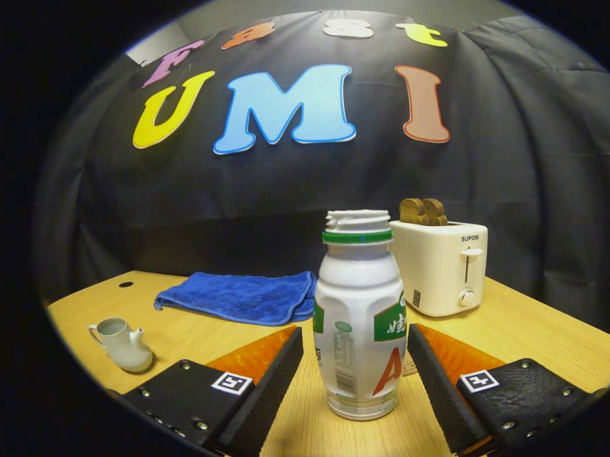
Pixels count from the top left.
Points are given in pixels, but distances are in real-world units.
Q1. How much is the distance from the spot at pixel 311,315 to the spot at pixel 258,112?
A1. Looks like 523 millimeters.

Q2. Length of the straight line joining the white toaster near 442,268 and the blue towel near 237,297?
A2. roughly 349 millimeters

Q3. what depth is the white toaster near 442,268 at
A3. About 253 millimeters.

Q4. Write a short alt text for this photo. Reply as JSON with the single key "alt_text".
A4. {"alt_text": "A white bottle between two gripper fingers on a wooden table, with a toaster, a blue towel and a small pot behind it"}

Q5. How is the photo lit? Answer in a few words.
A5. Brightly lit indoors

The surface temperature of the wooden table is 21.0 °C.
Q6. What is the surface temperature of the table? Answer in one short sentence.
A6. The table's surface temperature is 21.0 °C.

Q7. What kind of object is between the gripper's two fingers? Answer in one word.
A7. Bottle

